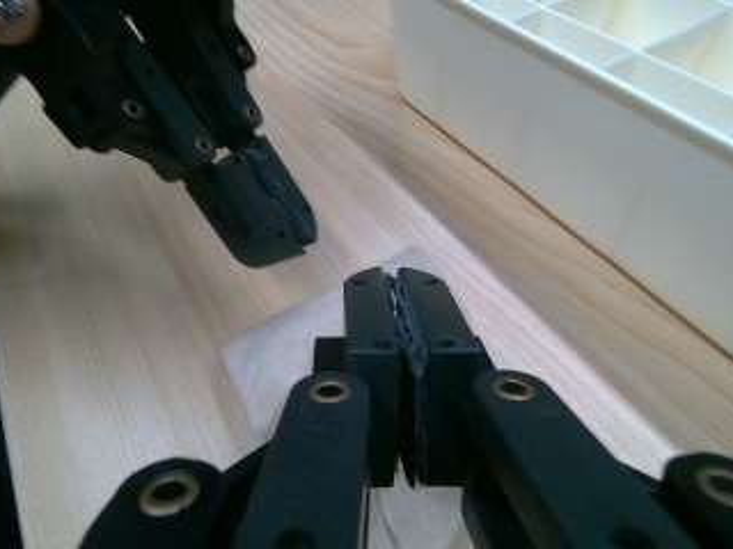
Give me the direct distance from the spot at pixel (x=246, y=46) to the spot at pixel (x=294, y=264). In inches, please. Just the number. 3.6
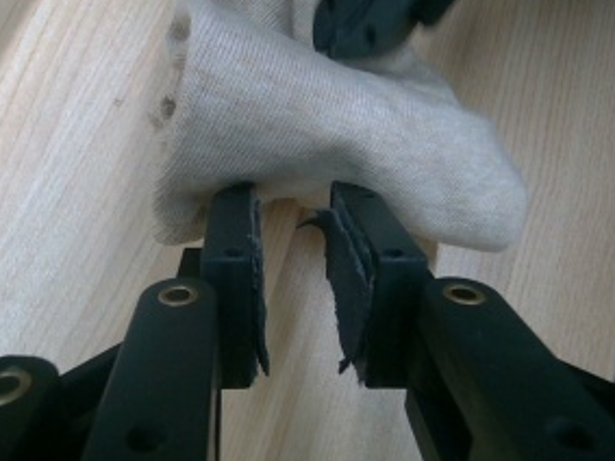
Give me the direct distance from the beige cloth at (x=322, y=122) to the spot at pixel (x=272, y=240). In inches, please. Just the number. 2.0
